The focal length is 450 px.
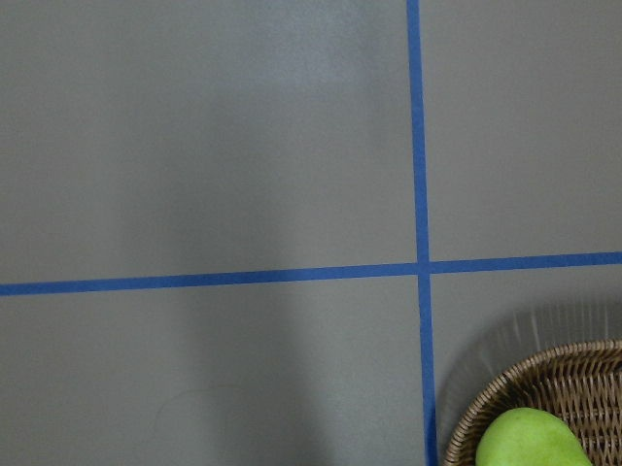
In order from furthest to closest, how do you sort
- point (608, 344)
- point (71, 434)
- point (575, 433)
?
point (71, 434) → point (575, 433) → point (608, 344)

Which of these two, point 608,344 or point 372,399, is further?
point 372,399

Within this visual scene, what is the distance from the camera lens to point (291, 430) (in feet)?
1.228

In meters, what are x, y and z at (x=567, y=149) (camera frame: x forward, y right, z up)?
(0.361, 0.206, 0.067)

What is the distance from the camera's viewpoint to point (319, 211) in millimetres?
370

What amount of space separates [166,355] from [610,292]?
0.369m

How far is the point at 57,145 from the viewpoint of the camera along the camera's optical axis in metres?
0.377

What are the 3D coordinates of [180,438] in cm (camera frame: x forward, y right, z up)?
(37.8, -11.1, -17.5)

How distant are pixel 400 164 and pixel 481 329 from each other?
15.0 cm

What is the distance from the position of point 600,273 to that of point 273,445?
0.993 ft

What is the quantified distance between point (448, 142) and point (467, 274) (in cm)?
10.9

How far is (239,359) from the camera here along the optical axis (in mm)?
375

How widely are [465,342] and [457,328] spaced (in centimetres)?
1.3

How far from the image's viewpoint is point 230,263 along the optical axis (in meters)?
0.374

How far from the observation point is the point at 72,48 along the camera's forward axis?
1.231ft

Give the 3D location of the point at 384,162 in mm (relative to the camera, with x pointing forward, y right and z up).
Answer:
(367, 60, 56)

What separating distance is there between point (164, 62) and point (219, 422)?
0.305 metres

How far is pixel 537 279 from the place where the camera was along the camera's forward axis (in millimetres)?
364

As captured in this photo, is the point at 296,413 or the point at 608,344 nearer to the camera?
the point at 608,344

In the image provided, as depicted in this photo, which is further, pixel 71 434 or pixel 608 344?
pixel 71 434

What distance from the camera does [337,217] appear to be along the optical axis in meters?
0.370

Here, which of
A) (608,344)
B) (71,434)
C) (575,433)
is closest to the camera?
(608,344)

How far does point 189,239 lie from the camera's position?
375mm
